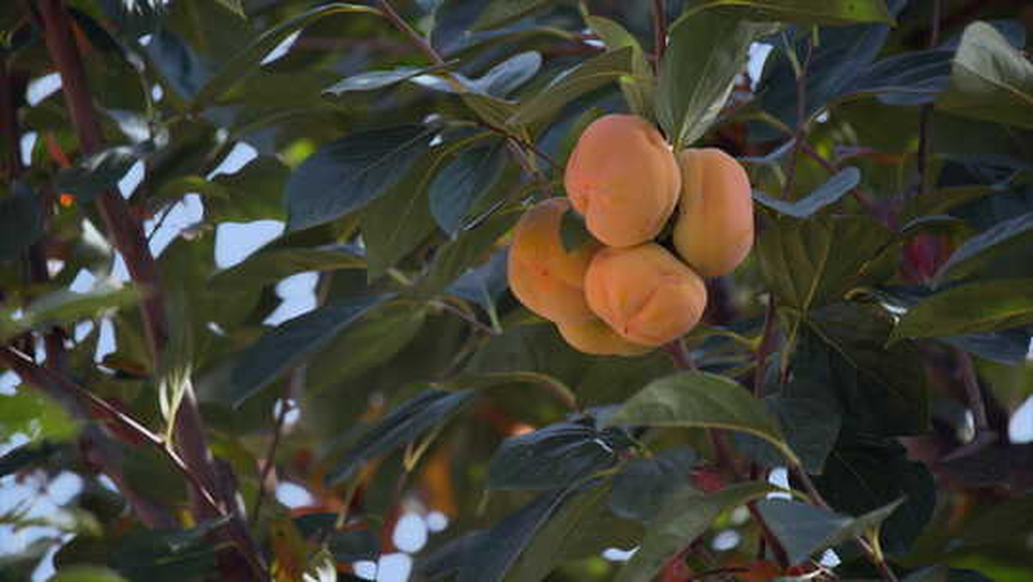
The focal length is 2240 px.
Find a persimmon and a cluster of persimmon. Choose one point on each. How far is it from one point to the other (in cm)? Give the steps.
Persimmon: pixel (622, 180), depth: about 114.8 cm
Cluster of persimmon: pixel (626, 238), depth: about 117.5 cm
Gap in the image plane: about 2.9 cm
Depth gap = 117.5 - 114.8 = 2.7 cm
Distance = sqrt(gap in the image plane^2 + depth gap^2) = sqrt(2.9^2 + 2.7^2) = 4.0 cm
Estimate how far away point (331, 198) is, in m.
1.296
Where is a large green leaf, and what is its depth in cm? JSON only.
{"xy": [701, 408], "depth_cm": 112.6}
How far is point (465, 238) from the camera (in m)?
1.319
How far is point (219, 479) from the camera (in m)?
1.407
